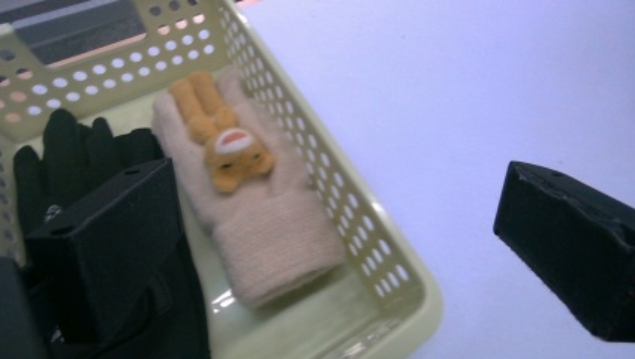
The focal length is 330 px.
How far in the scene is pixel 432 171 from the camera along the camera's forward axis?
10.64 inches

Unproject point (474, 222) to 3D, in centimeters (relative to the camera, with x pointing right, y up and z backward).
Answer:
(12.1, -3.3, -25.0)

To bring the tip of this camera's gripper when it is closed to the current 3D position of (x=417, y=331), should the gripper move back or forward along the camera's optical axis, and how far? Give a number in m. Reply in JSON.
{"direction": "forward", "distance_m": 0.026}

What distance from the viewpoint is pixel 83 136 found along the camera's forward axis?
9.76 inches

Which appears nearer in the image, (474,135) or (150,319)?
(150,319)

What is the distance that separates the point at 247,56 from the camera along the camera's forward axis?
0.248m

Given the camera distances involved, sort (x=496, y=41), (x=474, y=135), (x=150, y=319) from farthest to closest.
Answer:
(x=496, y=41), (x=474, y=135), (x=150, y=319)

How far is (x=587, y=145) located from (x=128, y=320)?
0.378m

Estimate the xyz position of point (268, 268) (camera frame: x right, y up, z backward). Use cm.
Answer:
(-2.8, -5.1, -18.6)

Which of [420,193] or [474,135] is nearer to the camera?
[420,193]

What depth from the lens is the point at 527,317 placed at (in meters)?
0.218

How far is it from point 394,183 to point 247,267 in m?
0.137

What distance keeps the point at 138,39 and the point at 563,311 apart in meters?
0.378

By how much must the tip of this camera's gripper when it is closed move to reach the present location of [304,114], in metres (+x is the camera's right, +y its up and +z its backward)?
(-0.018, 0.041, -0.084)

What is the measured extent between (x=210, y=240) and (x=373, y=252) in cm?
11.9

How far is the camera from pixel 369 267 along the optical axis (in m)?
0.198

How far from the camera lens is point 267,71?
223 mm

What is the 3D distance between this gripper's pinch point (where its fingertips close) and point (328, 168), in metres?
0.082

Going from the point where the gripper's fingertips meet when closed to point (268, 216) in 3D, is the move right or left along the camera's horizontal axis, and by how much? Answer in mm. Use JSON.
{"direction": "left", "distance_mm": 40}

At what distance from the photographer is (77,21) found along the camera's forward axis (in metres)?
0.234

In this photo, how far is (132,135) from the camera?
0.246 metres

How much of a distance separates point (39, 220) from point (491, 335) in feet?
0.995

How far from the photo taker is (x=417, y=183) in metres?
0.264

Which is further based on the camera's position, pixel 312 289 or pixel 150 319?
pixel 312 289

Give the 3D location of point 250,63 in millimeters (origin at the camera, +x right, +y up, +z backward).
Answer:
(-51, 89, -248)

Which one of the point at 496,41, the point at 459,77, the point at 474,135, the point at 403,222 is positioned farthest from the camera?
the point at 496,41

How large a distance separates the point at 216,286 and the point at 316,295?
0.221 feet
